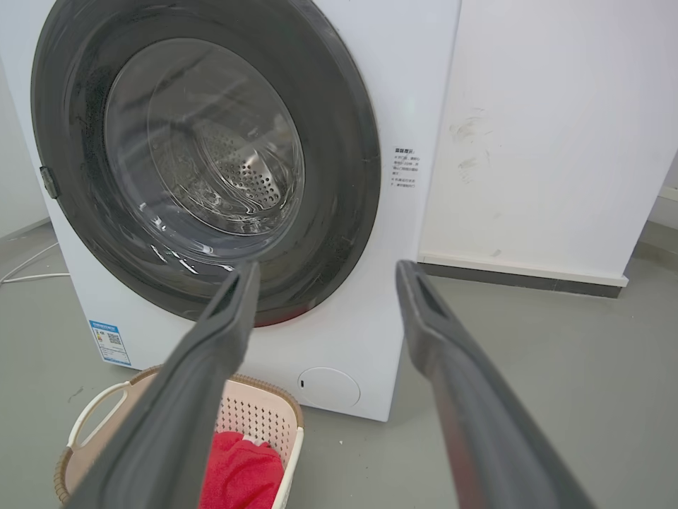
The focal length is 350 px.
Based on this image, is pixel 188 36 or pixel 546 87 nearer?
pixel 188 36

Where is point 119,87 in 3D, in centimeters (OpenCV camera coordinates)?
(-30.0, -22.8, 45.2)

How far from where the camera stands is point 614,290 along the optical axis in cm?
109.1

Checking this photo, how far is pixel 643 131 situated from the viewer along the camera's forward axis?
2.909 feet

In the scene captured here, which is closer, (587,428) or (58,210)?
(58,210)

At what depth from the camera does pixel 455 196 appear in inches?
40.58

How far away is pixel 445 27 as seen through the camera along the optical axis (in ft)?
1.16

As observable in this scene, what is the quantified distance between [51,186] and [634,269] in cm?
166.8

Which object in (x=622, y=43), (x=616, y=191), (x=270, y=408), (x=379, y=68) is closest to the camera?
(x=379, y=68)

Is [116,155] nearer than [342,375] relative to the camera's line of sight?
Yes

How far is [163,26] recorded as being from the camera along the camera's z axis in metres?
0.38

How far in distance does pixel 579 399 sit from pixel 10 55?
117.5 centimetres

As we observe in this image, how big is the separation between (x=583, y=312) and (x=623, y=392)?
11.67 inches

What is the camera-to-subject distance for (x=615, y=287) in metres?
1.08

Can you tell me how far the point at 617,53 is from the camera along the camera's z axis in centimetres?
81.7

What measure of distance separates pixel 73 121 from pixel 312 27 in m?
0.36

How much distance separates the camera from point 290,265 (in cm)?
48.7

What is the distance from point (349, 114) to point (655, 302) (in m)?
1.23

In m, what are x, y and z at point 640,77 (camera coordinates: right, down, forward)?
(0.721, -0.423, 0.833)

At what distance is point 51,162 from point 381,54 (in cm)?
47.6

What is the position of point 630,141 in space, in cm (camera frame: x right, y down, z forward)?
(74.2, -28.9, 90.1)

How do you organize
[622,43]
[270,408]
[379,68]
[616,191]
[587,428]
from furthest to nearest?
1. [616,191]
2. [622,43]
3. [587,428]
4. [270,408]
5. [379,68]

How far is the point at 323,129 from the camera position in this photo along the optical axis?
0.39 meters
